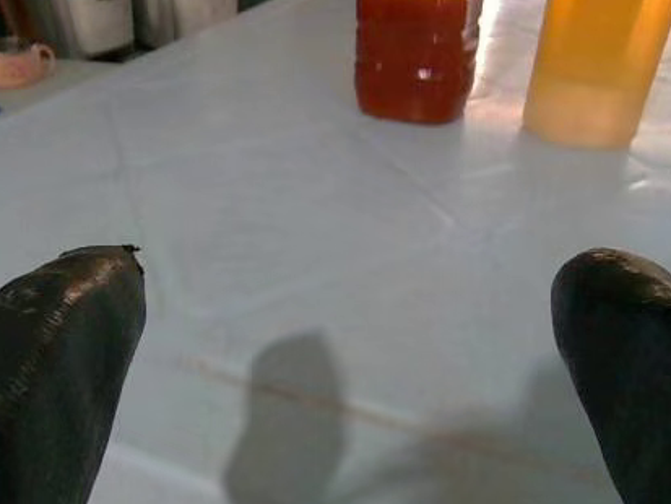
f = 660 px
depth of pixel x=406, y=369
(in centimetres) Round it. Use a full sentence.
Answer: The photo places pixel x=406, y=369 at a depth of 18 centimetres.
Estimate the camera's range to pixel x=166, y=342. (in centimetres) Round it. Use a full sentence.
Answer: Pixel x=166, y=342 is at a depth of 18 centimetres.
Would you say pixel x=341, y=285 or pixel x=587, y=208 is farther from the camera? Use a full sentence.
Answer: Of pixel x=341, y=285 and pixel x=587, y=208, the more distant from the viewpoint is pixel x=587, y=208.
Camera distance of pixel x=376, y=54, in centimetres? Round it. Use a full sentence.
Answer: Along the camera's viewing axis, pixel x=376, y=54 is 33 centimetres out.
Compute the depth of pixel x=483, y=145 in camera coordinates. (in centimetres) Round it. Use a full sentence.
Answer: From where the picture was taken, pixel x=483, y=145 is about 32 centimetres away.
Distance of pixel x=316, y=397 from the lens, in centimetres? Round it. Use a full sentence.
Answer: Pixel x=316, y=397 lies at roughly 17 centimetres from the camera.
